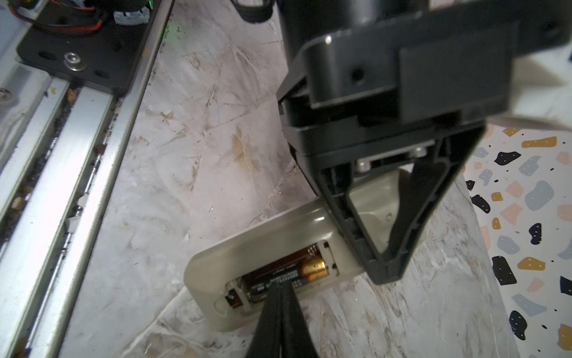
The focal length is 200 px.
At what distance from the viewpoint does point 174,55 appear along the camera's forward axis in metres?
0.230

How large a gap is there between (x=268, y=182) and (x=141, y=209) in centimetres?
12.5

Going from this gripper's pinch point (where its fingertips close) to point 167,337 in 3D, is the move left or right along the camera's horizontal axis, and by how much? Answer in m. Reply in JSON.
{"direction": "left", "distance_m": 0.086}

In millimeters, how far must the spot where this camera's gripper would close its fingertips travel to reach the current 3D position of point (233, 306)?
32

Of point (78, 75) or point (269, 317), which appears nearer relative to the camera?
point (269, 317)

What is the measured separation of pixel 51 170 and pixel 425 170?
0.802 feet

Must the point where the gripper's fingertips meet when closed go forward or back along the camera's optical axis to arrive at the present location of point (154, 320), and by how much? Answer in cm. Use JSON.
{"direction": "forward", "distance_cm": 5.9}

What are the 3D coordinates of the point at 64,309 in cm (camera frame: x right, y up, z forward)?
(-14.4, -8.2, 13.3)

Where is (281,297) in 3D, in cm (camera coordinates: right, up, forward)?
(0.0, -4.5, 8.1)

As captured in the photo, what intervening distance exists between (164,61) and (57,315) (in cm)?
22.4

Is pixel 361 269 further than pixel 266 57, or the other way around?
pixel 266 57

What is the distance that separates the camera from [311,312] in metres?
0.215

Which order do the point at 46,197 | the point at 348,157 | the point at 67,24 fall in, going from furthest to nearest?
the point at 67,24 > the point at 46,197 > the point at 348,157

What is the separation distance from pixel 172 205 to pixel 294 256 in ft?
0.428

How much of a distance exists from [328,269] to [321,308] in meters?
0.147

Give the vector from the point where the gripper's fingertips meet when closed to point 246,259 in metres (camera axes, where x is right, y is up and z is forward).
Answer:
(-0.017, 0.011, 0.007)

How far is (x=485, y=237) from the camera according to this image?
505 mm

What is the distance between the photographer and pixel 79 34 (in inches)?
7.10

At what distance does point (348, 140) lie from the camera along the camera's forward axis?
0.217 feet

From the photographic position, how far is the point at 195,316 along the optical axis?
0.544 ft

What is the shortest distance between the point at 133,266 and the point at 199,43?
0.242 metres

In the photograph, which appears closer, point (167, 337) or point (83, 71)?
point (167, 337)

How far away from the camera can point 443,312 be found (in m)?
0.322

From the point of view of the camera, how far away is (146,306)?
15.3cm

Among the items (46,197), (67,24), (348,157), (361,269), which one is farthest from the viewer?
(67,24)

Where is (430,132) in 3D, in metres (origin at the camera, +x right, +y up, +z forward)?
(0.050, 0.014, 0.067)

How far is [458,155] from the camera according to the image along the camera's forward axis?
0.076 metres
